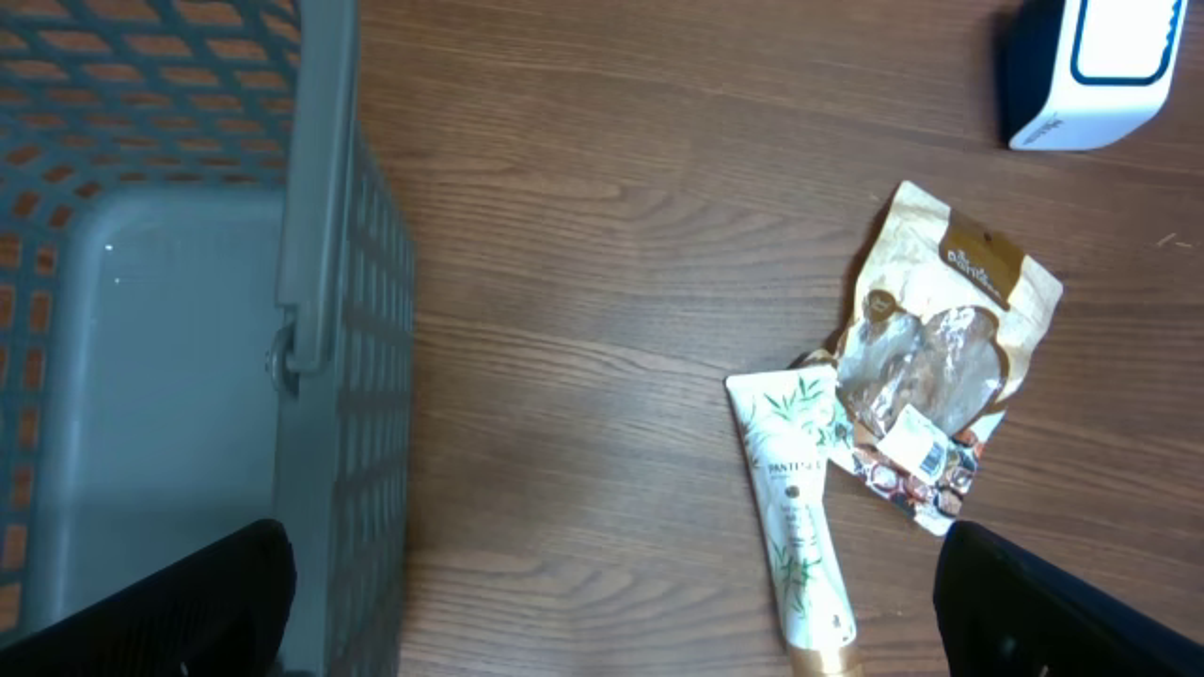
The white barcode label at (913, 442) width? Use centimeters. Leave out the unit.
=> 4.4
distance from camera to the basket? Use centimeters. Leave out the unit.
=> 43.9
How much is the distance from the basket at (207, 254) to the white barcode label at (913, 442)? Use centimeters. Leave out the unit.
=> 52.6
